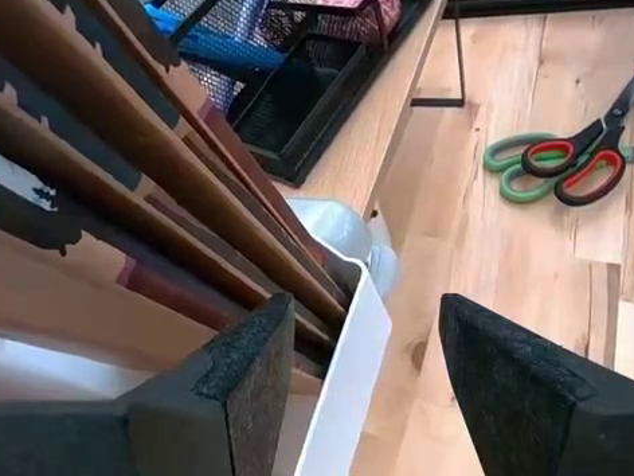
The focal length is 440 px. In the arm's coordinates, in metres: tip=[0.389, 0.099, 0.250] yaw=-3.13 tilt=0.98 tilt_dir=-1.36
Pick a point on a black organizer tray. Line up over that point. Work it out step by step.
Black organizer tray: pixel (288, 78)
Spot straight below the gripper: (450, 458)
Error right in the picture ≈ -0.067 m
Error up in the picture ≈ 0.229 m
Picture right, in the arm's axes = (cos(yaw), sin(yaw)) = (cos(-3.13), sin(-3.13)) = (-1.000, -0.012)
Picture up, in the arm's axes = (-sin(yaw), cos(yaw)) = (0.012, -1.000)
Move = error right * picture right + error up * picture up = -0.067 * (-1.000, -0.012) + 0.229 * (0.012, -1.000) = (0.070, -0.228) m
Goal = tip + move = (0.389, 0.099) + (0.070, -0.228) = (0.459, -0.129) m
Distance to move = sqrt(0.070^2 + (-0.228)^2) = 0.239 m
Lined up before moving (within 0.02 m)? 0.239 >= 0.02, so no
